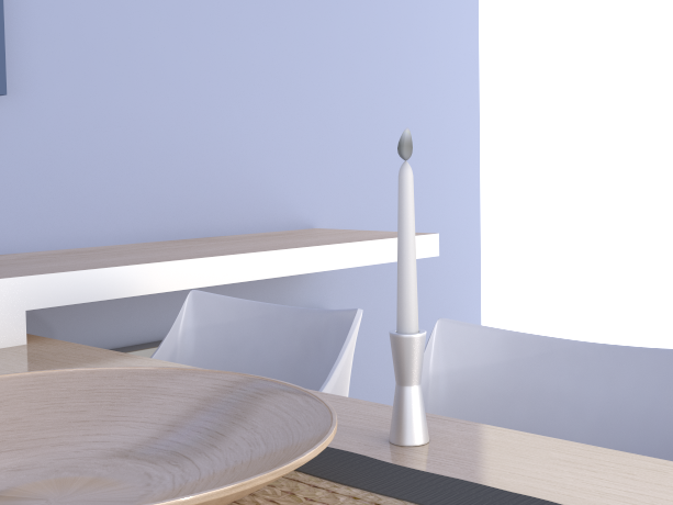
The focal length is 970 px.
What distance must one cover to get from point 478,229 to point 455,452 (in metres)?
2.59

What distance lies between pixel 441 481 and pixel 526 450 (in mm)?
148

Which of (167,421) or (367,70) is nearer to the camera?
(167,421)

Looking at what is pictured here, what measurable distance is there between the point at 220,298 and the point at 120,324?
66cm

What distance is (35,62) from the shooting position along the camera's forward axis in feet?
7.31

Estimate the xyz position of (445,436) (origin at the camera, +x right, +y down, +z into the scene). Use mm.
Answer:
(123, 208, 1110)

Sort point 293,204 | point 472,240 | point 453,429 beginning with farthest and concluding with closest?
1. point 472,240
2. point 293,204
3. point 453,429

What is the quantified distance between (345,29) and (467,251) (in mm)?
986

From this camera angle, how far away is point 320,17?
9.57 ft

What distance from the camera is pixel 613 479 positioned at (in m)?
0.95

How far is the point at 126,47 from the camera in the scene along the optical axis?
2411 mm

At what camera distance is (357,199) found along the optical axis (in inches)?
121

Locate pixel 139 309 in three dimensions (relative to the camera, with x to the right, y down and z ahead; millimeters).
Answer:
(-501, 144, 2481)

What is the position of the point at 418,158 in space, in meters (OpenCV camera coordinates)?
(0.28, -0.32, 3.31)

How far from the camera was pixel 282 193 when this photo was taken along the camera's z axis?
2.84 metres

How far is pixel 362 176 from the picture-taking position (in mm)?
3098

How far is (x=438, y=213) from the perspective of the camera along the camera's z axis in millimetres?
3407

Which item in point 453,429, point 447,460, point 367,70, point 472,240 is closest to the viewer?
point 447,460

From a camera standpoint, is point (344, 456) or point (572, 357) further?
point (572, 357)

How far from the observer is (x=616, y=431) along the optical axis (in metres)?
1.33

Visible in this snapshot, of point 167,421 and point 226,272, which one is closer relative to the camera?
point 167,421

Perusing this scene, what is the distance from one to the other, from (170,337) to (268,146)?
105cm

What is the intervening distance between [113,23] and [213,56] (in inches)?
12.8
